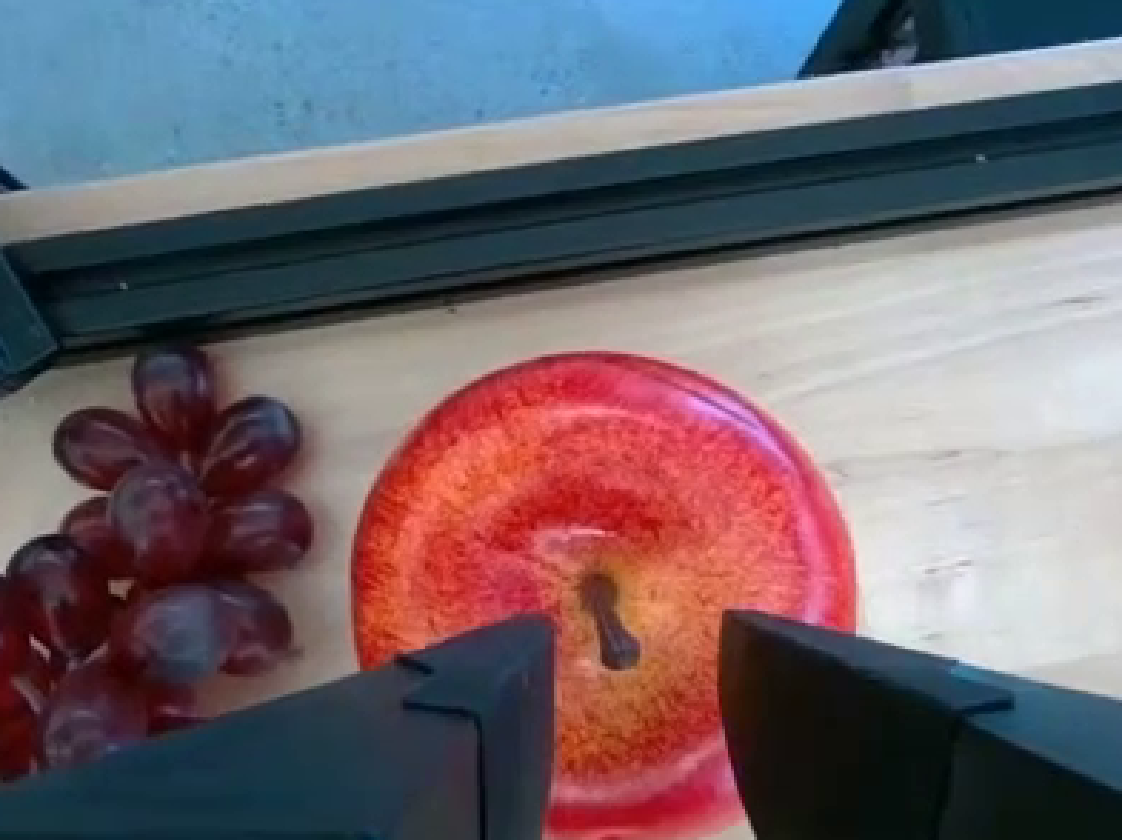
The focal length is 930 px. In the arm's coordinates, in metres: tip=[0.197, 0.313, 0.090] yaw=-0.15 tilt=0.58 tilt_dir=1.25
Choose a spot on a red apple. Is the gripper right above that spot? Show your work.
Red apple: at (600, 498)
Where the gripper would land: (607, 674)
Gap right in the image ≈ -0.001 m
Gap up in the image ≈ 0.024 m
Image right, in the arm's axes = (cos(yaw), sin(yaw)) = (cos(-0.15), sin(-0.15)) = (0.989, -0.149)
Image up, in the arm's axes = (-sin(yaw), cos(yaw)) = (0.149, 0.989)
Move = gap right × image right + gap up × image up = -0.001 × (0.989, -0.149) + 0.024 × (0.149, 0.989) = (0.003, 0.024) m
Target = tip + move = (0.197, 0.313) + (0.003, 0.024) = (0.200, 0.337) m
Length of the move = √(0.003² + 0.024²) = 0.024 m
Lined up (within 0.02 m)? 0.024 ≥ 0.02, so no
